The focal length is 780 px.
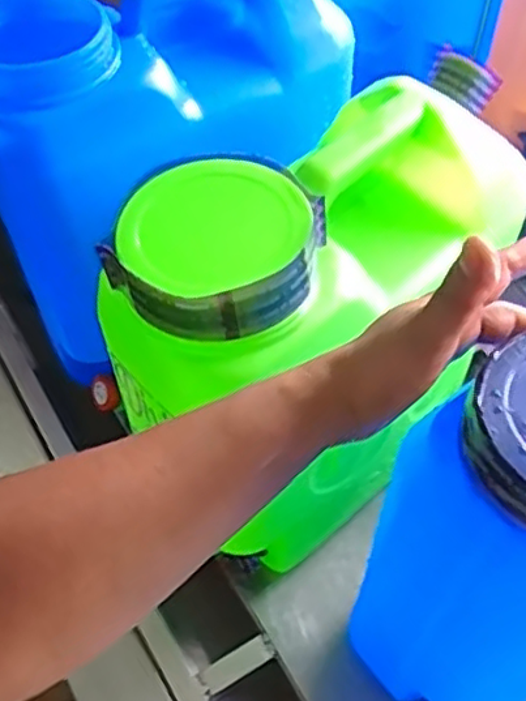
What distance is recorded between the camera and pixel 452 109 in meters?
0.570

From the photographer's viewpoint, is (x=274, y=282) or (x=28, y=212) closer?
(x=274, y=282)

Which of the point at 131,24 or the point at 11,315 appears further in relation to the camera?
the point at 11,315

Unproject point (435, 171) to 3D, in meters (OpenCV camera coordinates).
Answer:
(0.125, -0.129, 0.582)

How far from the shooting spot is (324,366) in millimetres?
397

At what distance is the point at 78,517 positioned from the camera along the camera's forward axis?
0.336 m

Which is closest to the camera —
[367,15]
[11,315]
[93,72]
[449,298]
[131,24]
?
[449,298]

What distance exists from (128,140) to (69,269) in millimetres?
155

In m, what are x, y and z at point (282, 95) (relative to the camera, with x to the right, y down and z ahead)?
(0.017, -0.225, 0.711)

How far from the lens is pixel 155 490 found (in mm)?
351

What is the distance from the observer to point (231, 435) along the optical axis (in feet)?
1.211

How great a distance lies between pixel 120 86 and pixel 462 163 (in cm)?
27.1

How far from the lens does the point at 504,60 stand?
3.650 ft

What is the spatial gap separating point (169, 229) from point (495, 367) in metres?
0.208

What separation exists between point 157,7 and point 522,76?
0.630 m

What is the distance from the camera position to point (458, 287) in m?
0.356

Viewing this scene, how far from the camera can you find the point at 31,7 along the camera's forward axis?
666 millimetres

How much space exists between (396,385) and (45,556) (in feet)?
0.588

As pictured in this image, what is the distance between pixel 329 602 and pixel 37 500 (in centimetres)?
51.3

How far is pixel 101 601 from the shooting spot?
0.339m

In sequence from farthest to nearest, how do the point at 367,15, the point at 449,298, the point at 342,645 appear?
the point at 367,15 > the point at 342,645 > the point at 449,298

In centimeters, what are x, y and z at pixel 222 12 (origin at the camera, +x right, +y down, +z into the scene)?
(-3.6, -29.8, 71.2)

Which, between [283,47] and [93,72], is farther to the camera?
[283,47]
